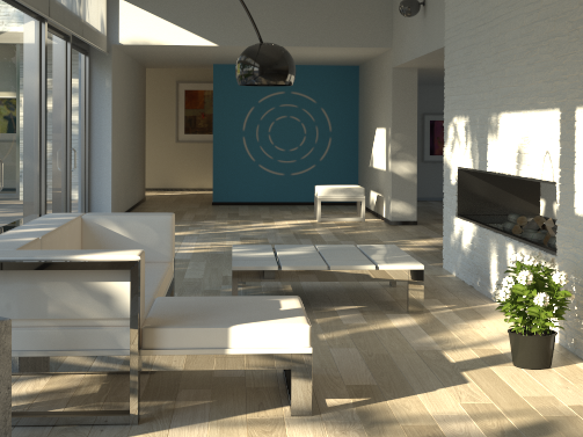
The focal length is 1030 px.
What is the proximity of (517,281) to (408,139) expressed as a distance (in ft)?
25.6

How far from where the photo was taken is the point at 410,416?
4225 mm

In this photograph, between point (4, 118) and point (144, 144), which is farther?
point (144, 144)

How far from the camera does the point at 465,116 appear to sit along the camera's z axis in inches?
310

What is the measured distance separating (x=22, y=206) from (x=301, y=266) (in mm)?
2580

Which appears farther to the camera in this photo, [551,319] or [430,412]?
[551,319]

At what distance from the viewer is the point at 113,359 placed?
4.17 meters

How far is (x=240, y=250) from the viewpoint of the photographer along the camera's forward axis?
7336mm

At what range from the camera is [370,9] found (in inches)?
493

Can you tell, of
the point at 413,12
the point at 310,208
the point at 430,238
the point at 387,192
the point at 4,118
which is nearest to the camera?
the point at 4,118

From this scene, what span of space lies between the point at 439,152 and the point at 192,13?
6.27 m

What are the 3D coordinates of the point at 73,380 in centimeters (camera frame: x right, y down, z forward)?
(-100, 74, 483)

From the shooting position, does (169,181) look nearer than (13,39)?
No

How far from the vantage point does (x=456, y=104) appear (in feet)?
26.9

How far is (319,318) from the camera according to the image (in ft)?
21.1

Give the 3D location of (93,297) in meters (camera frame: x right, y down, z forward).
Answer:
(-0.79, 0.31, 4.14)

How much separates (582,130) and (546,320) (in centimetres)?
99

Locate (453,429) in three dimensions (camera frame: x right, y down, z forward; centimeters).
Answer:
(63, 82, 405)

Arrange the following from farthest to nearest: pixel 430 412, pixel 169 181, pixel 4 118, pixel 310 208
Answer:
pixel 169 181 → pixel 310 208 → pixel 4 118 → pixel 430 412

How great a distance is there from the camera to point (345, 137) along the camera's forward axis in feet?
52.8

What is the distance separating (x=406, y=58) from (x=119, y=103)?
3.96 m

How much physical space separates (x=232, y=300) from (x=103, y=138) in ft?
26.4

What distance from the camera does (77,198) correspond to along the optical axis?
1184 cm
